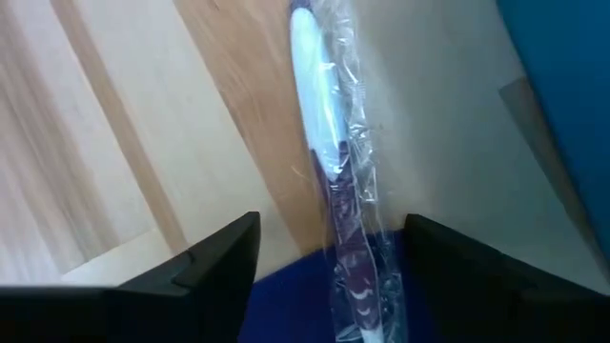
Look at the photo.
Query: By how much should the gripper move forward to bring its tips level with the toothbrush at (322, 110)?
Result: 1.0 centimeters
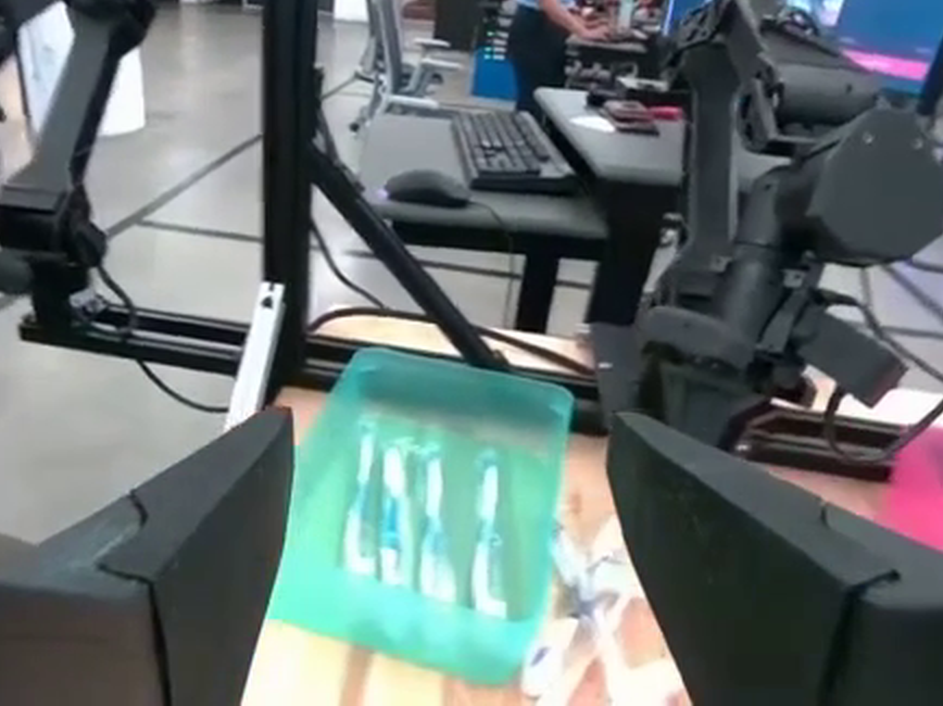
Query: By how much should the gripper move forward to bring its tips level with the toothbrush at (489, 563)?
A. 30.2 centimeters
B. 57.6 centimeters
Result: A
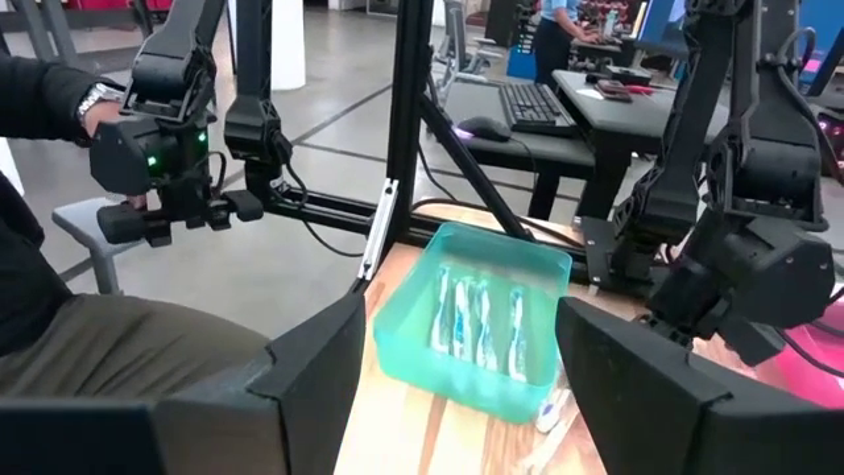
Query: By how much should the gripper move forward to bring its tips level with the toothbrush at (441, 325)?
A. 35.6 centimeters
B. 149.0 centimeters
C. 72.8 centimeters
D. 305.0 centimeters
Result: A
